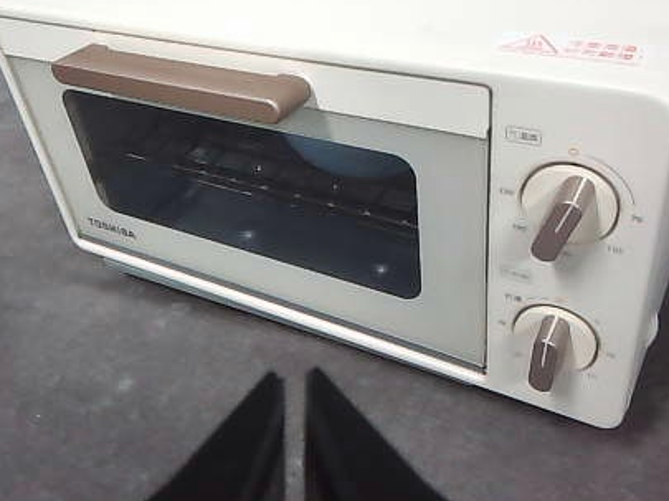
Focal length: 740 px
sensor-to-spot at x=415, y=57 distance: 29.2 cm
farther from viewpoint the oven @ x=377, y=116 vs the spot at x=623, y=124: The oven @ x=377, y=116
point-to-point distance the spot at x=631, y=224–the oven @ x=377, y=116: 10.7 cm
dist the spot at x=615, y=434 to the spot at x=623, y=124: 19.3 cm
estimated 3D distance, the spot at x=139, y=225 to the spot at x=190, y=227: 4.3 cm
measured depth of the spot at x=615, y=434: 39.3 cm
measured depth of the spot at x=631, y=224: 28.5 cm
